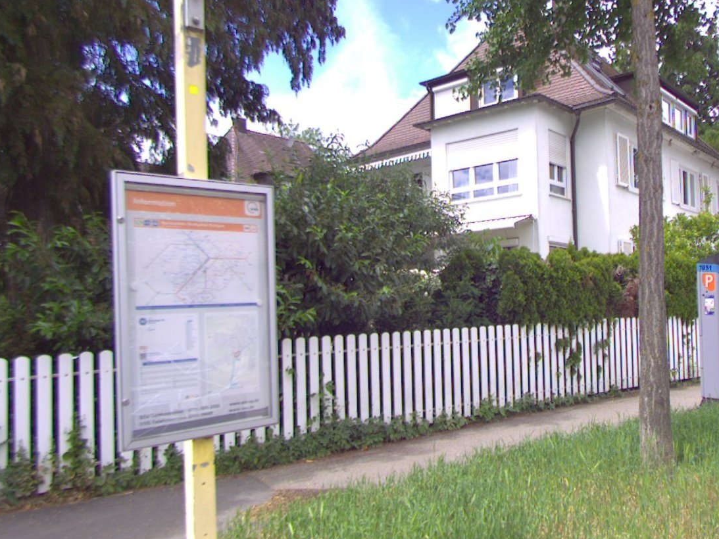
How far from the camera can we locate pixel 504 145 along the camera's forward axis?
17337 mm

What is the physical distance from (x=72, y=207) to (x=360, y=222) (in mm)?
3808

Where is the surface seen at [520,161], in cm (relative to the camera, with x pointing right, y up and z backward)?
(425, 275, -1690)

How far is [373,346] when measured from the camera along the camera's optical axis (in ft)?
22.3

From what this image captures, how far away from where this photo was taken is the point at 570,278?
8.56 meters

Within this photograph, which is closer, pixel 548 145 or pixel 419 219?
pixel 419 219

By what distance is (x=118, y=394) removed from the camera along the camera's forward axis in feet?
21.7

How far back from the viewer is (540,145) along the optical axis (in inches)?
654

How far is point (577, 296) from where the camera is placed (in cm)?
859

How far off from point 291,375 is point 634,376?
5.50m

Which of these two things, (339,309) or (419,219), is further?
(419,219)

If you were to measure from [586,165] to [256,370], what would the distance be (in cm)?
1403

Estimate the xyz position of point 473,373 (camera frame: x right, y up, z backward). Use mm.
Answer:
(1342, -1180, -7559)

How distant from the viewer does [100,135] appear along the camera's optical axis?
796 centimetres

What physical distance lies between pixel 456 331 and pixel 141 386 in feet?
10.9

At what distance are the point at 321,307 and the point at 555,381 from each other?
3436mm

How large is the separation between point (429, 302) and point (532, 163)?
9043 millimetres

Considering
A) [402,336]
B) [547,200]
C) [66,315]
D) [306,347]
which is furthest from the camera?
[547,200]

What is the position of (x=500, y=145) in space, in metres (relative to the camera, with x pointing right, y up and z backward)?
(3.83, 3.23, -17.41)

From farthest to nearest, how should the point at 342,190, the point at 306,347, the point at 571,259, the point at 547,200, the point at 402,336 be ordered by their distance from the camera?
the point at 547,200 → the point at 571,259 → the point at 342,190 → the point at 402,336 → the point at 306,347

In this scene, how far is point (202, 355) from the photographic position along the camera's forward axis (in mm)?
5958

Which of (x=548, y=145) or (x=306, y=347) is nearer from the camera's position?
(x=306, y=347)

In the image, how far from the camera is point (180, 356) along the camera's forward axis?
5.86 metres
